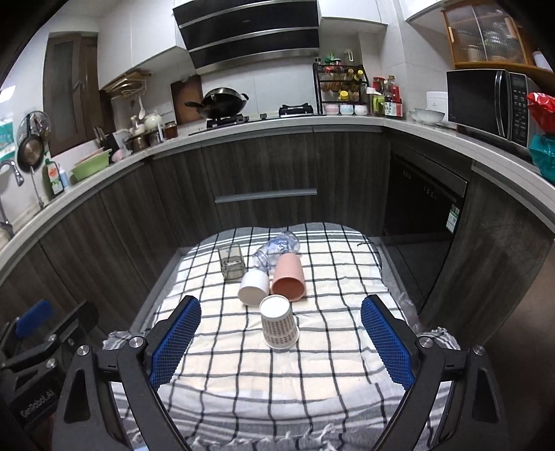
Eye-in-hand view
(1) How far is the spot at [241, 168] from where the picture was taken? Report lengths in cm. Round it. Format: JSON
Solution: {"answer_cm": 109}
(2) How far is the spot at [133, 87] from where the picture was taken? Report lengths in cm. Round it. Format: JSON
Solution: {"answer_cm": 104}
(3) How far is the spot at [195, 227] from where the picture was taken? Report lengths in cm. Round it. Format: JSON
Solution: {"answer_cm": 132}
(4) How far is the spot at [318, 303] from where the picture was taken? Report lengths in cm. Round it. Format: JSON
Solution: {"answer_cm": 46}
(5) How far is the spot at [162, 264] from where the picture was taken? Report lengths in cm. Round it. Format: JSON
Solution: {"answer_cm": 122}
